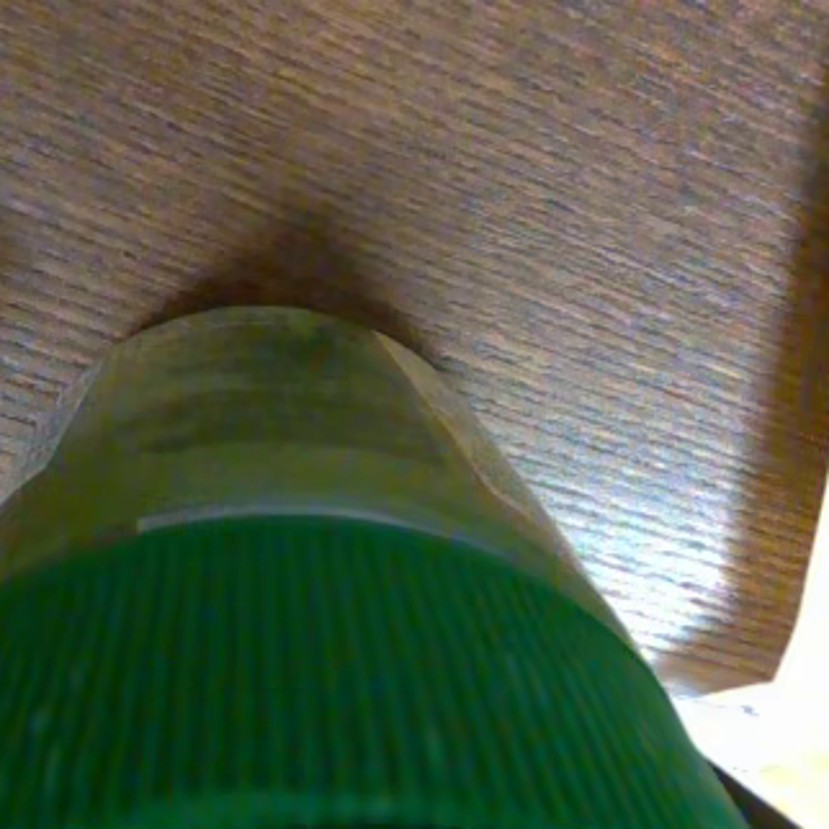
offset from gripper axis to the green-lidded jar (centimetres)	left 0.1 and up 4.1
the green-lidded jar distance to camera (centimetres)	6.2
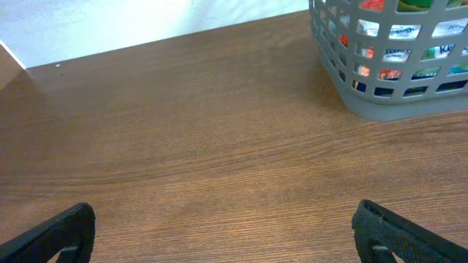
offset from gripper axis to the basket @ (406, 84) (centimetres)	right 17.1 and up 1.2
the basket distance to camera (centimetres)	23.3
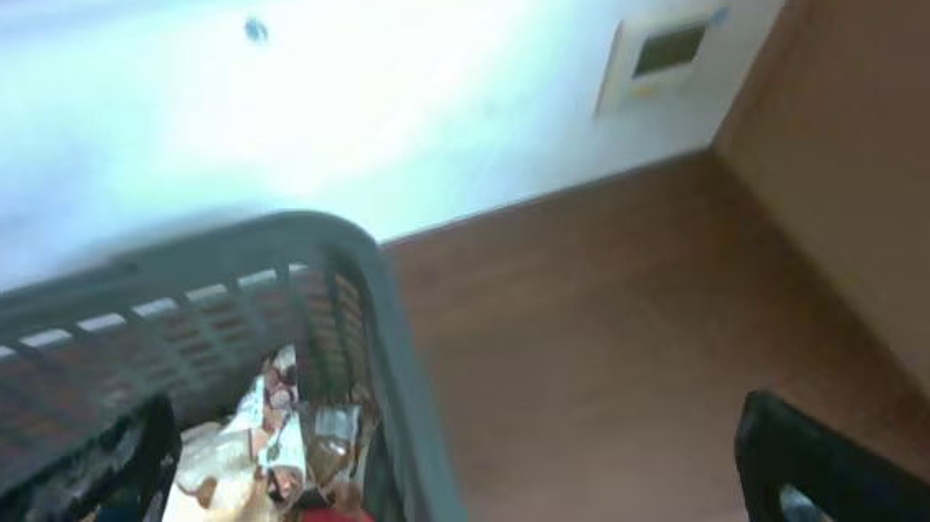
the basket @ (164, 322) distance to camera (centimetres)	40.7
